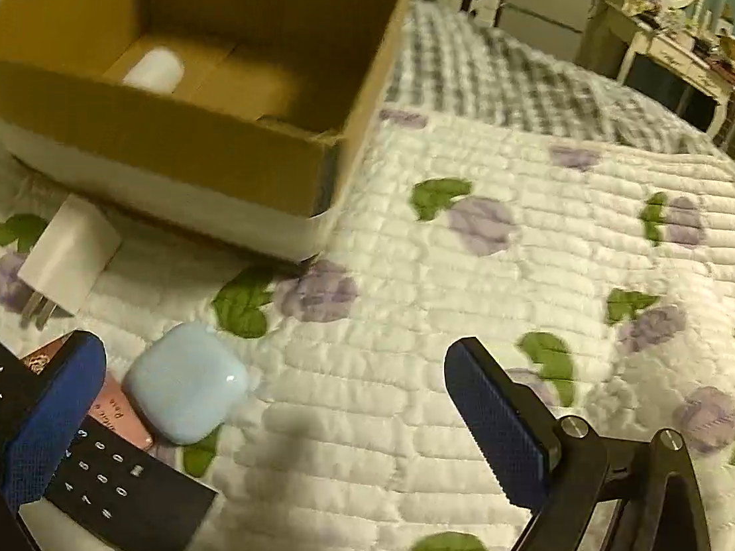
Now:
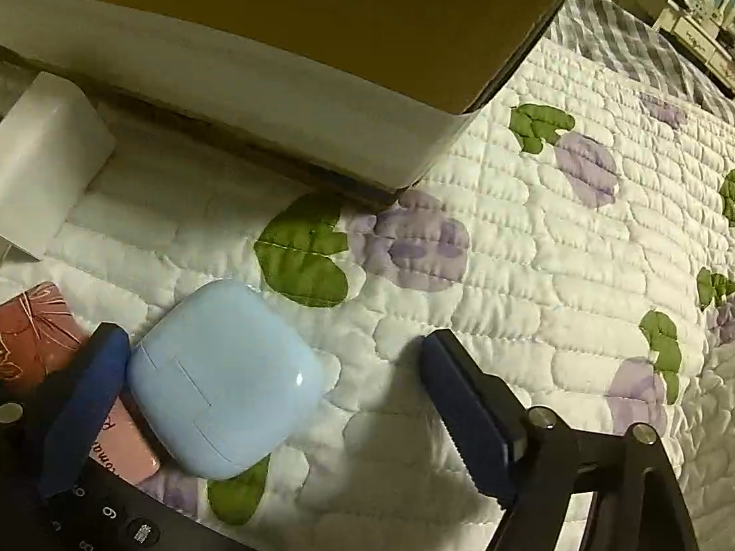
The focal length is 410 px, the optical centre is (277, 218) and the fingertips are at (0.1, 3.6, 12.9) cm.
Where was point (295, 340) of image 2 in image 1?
[230, 357]
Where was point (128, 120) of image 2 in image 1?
[128, 220]
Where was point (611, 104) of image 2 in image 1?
[515, 163]
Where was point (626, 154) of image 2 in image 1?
[526, 204]
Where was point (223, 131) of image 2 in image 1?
[185, 229]
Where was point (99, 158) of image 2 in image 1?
[111, 249]
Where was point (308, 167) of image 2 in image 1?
[243, 250]
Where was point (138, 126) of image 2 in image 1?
[134, 224]
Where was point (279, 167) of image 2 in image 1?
[228, 250]
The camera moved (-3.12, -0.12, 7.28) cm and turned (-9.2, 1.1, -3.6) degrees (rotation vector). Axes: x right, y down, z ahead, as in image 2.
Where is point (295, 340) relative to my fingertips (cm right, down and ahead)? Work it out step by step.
Same point in image 1: (230, 357)
Lens distortion: small
Without the rotation = (230, 357) rotated by (9.2, -1.1, 3.6) degrees = (218, 284)
Disparity in x = 218 - 295 = -77 px
Pixels from centre = 218 - 277 = -59 px
Depth = (focal length * move right - pixels from centre * move ahead) / disparity = (410 * (-3.12) - (-59) * 7.28) / (-77) = (-1279.2 - (-429.52)) / (-77) = -849.68 / (-77) = 11.0 cm
Right of the camera = (x - centre x) * depth / focal length = (295 - 277) * 11.0 / 410 = 0.5 cm
Down from the camera = (y - centre y) * depth / focal length = (340 - 218) * 11.0 / 410 = 3.3 cm
Offset = (right, down, depth) - fingertips = (0.5, 3.3, 11.0) - (0.1, 3.6, 12.9) = (0.4, -0.3, -1.9) cm
Would the fingertips close on that exact spot? yes
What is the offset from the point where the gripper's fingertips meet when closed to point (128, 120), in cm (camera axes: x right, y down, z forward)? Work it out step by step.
Same point in image 1: (128, 220)
Lens distortion: too large to triangulate
Depth: about 14.9 cm
Right of the camera: about -5.8 cm
Down from the camera: about -3.8 cm
Offset = (right, down, depth) - fingertips = (-5.8, -3.8, 14.9) - (0.1, 3.6, 12.9) = (-5.9, -7.4, 2.0) cm
Would the fingertips close on that exact spot? no
